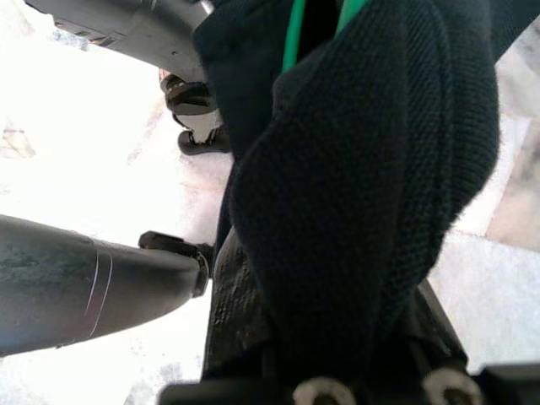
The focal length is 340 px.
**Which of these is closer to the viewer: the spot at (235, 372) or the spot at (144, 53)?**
the spot at (235, 372)

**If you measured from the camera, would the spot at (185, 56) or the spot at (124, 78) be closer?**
the spot at (185, 56)

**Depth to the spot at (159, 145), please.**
30 inches

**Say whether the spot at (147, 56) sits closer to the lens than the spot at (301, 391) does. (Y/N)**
N

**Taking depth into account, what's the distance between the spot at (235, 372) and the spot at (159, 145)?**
30 inches

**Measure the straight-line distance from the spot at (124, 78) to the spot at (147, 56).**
21 inches

